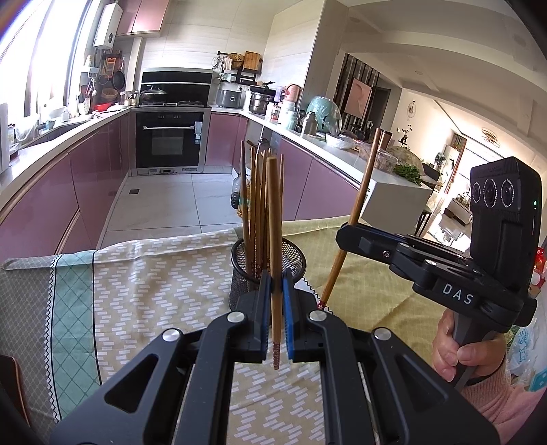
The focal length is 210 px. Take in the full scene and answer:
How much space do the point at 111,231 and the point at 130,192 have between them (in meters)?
0.602

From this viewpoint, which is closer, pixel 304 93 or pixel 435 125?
pixel 304 93

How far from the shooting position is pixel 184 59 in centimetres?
183.6

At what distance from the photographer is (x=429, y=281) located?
0.090 metres

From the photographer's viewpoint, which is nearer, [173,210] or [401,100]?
[173,210]

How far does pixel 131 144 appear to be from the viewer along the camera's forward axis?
5.691 feet

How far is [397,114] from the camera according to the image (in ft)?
11.781

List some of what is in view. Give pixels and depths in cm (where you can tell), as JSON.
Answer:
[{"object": "oven", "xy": [168, 140], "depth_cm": 194.6}, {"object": "black mesh holder", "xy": [296, 257]}]

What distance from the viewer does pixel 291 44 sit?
160.2cm

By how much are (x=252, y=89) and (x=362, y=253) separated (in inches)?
85.96

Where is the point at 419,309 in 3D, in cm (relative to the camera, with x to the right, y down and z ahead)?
(29.1, 17.8, 32.3)

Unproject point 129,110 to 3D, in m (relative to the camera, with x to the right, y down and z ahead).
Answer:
(-1.477, -1.127, 1.543)

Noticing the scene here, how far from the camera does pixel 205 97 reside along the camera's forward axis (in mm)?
2143

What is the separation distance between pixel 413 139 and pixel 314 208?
183.76 inches

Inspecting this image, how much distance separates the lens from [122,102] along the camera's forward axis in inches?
64.30

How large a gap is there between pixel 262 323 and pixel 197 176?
7.929 ft

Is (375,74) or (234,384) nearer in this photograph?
(234,384)

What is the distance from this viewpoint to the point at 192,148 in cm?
211.5
